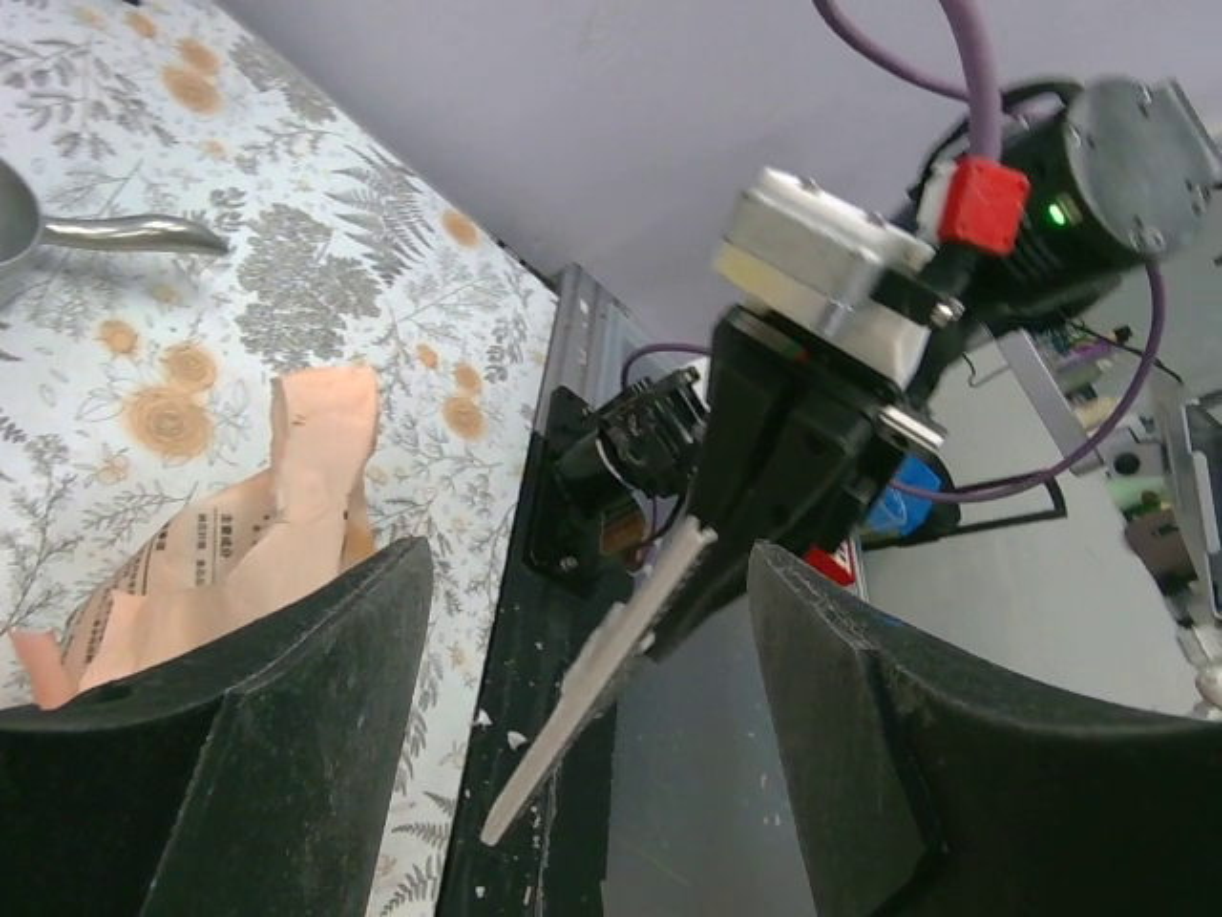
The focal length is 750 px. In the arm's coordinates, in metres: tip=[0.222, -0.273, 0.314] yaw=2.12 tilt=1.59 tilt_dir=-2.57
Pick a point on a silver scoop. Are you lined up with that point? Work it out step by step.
Silver scoop: at (31, 230)
Spot straight below the gripper: (110, 839)
Error right in the image: about -0.151 m
Error up in the image: about 0.244 m
Image right, in the arm's axes = (cos(yaw), sin(yaw)) = (cos(2.12), sin(2.12)) = (-0.522, 0.853)
Image up, in the arm's axes = (-sin(yaw), cos(yaw)) = (-0.853, -0.522)
Move = error right * image right + error up * image up = -0.151 * (-0.522, 0.853) + 0.244 * (-0.853, -0.522) = (-0.129, -0.256) m
Goal = tip + move = (0.222, -0.273) + (-0.129, -0.256) = (0.093, -0.529) m
Length of the move = sqrt((-0.129)^2 + (-0.256)^2) = 0.287 m
Lined up (within 0.02 m)? 0.287 >= 0.02, so no
